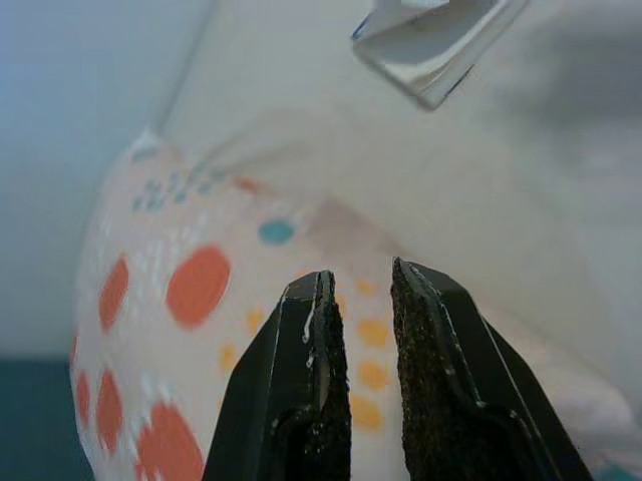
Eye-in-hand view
Question: Which one is less deep in the scene, pixel 486,171 or pixel 262,285?
Answer: Pixel 262,285.

Question: I want the depth gap: how far behind pixel 174,378 is pixel 448,139? No need to be exact. Write numbers in words.
Answer: Nine centimetres.

Question: How far does pixel 493,115 sit from the pillow at 182,291? No need to be exact. Write numbers in words.
Answer: Twenty-seven centimetres.

Question: Is the pillow at 182,291 more remote from the camera than pixel 215,205?
Answer: No.

Question: Is pixel 493,115 less than 22 centimetres out from the lens?
Answer: No.

